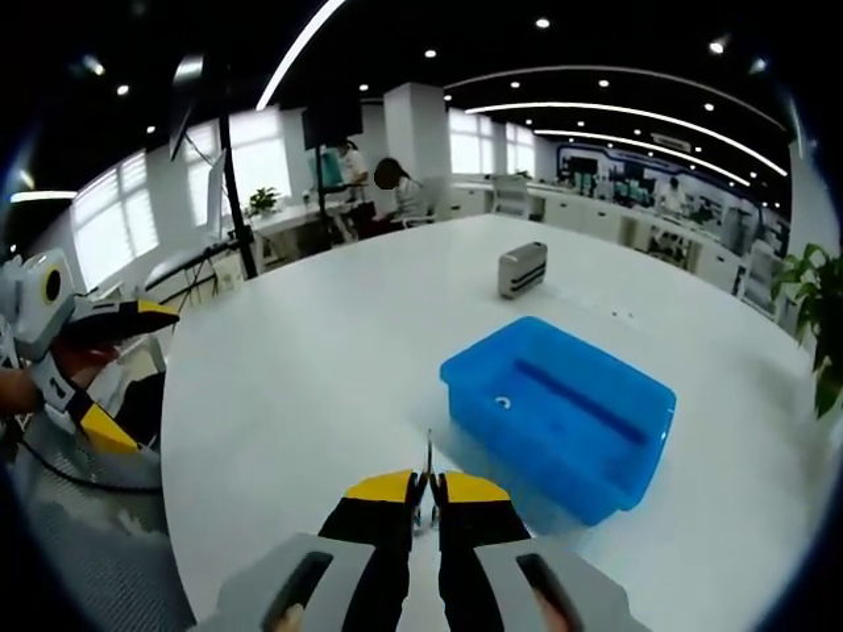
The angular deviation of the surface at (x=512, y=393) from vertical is 87°.
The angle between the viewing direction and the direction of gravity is 61°.
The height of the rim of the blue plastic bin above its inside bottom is 0.048 m.
